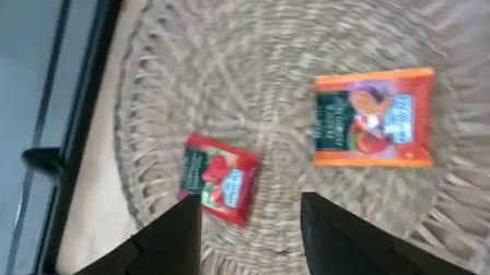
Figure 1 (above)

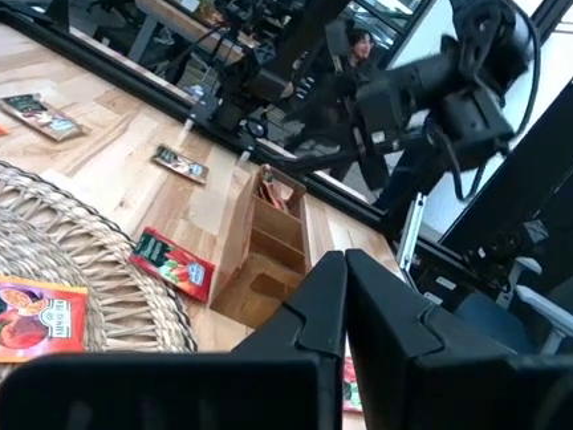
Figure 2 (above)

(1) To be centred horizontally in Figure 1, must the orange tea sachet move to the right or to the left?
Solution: left
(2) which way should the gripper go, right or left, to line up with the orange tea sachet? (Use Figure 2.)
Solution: left
